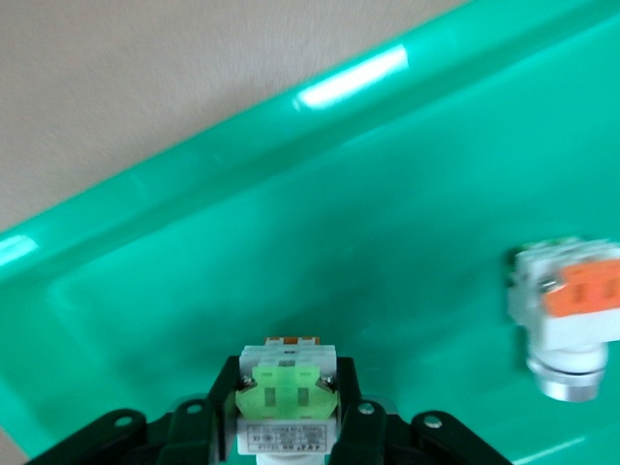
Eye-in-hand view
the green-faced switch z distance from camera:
14.3cm.
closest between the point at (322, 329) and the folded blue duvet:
Folded blue duvet not found.
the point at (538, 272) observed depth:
14.4cm.
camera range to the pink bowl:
Not in frame.
